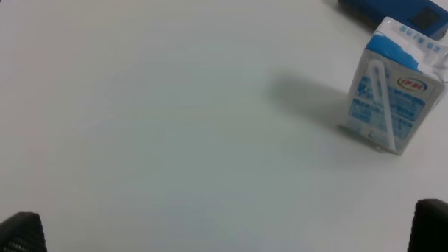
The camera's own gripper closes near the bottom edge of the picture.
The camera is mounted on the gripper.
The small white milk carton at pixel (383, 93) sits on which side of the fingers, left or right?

Right

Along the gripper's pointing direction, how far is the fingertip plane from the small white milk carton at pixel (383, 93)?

20.8 centimetres

